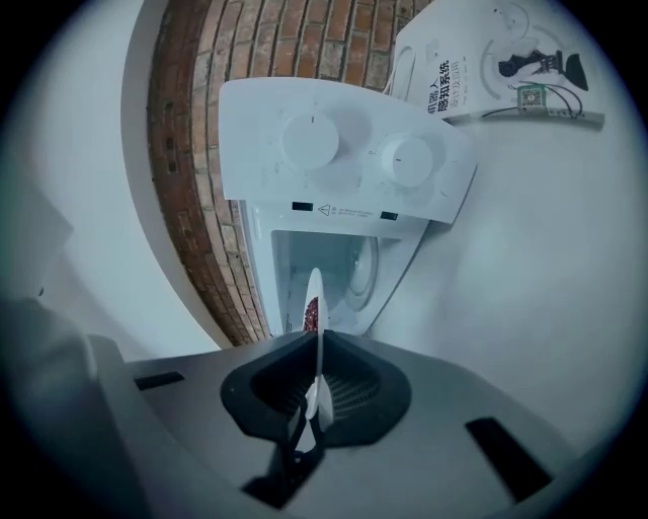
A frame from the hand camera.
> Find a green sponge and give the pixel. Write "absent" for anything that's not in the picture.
absent
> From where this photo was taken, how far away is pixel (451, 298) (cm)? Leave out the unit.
15.8
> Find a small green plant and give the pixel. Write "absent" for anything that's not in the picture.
absent
